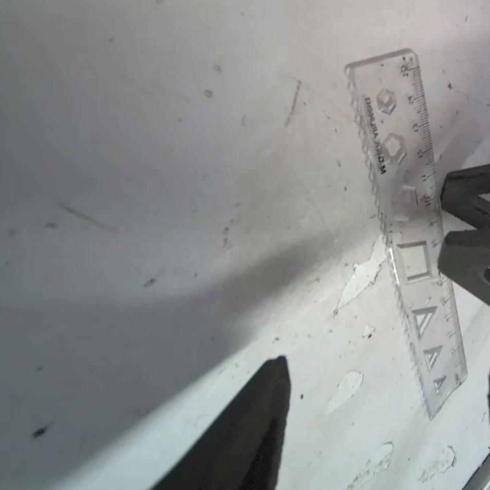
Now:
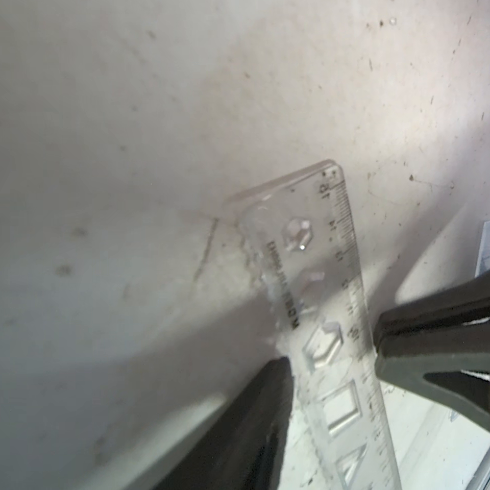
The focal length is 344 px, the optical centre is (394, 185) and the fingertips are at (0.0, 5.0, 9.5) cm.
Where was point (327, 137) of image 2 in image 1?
[379, 33]
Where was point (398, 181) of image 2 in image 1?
[439, 87]
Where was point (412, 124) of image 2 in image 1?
[449, 37]
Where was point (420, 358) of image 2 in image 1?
[481, 248]
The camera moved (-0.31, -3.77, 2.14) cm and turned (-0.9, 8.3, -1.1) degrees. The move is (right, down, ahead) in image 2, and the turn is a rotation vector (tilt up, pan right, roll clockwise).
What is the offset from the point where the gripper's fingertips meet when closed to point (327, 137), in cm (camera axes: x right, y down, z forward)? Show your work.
Same point in image 1: (379, 33)
Lens distortion: small, but non-square pixels can throw off triangulation
Depth by eye ≈ 9.1 cm
Right of the camera = (x − centre x) × depth / focal length = (327 − 394) × 9.1 / 344 = -1.8 cm
Down from the camera = (y − centre y) × depth / focal length = (137 − 185) × 9.1 / 344 = -1.3 cm
Offset = (right, down, depth) − fingertips = (-1.8, -1.3, 9.1) − (0.0, 5.0, 9.5) = (-1.8, -6.3, -0.4) cm
Between the fingers? no
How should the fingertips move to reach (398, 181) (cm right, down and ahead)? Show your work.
Same point in image 1: (439, 87)
Lens distortion: small
Without the rotation = (439, 87) rotated by (0.9, -8.3, 1.1) degrees = (391, 82)
Shift in y = 82 − 181 = -99 px
Pixels from centre = 82 − 185 = -103 px
Depth = (focal length × move down − pixels from centre × move ahead) / shift = (344 × (-3.77) − (-103) × 2.14) / (-99) = (-1296.88 − (-220.42)) / (-99) = -1076.46 / (-99) = 10.9 cm
Right of the camera = (x − centre x) × depth / focal length = (398 − 394) × 10.9 / 344 = 0.1 cm
Down from the camera = (y − centre y) × depth / focal length = (181 − 185) × 10.9 / 344 = -0.1 cm
Offset = (right, down, depth) − fingertips = (0.1, -0.1, 10.9) − (0.0, 5.0, 9.5) = (0.1, -5.1, 1.4) cm
Between the fingers? no
